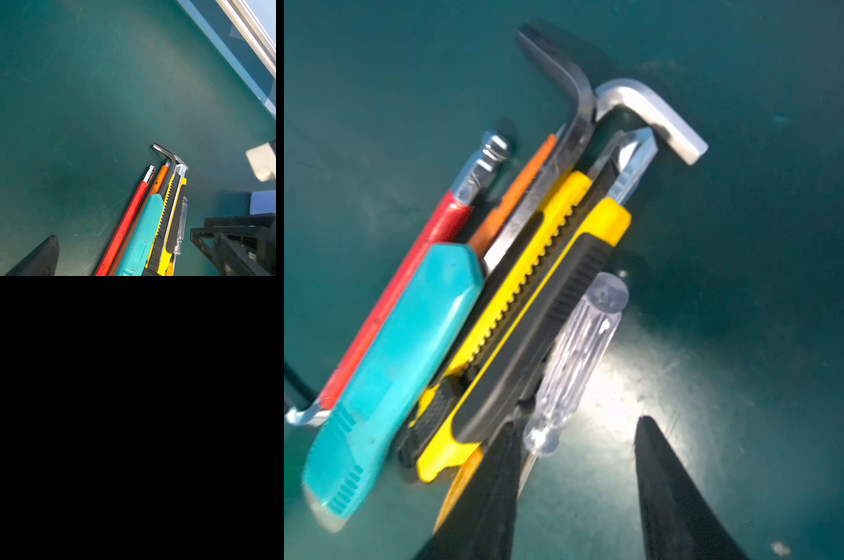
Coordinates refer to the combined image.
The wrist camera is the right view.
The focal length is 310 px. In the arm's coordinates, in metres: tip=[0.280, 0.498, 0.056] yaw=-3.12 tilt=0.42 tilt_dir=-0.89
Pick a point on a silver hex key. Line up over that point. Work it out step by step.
Silver hex key: at (654, 116)
Going straight down, the gripper lands at: (589, 385)
Offset right in the image ≈ 0.022 m
Offset up in the image ≈ 0.095 m
Image right, in the arm's axes = (cos(yaw), sin(yaw)) = (cos(-3.12), sin(-3.12)) = (-1.000, -0.022)
Image up, in the arm's axes = (-sin(yaw), cos(yaw)) = (0.022, -1.000)
Move = offset right * image right + offset up * image up = 0.022 * (-1.000, -0.022) + 0.095 * (0.022, -1.000) = (-0.020, -0.095) m
Goal = tip + move = (0.280, 0.498) + (-0.020, -0.095) = (0.260, 0.403) m
Length of the move = sqrt((-0.020)^2 + (-0.095)^2) = 0.097 m
Already lined up (within 0.02 m)? 0.097 >= 0.02, so no
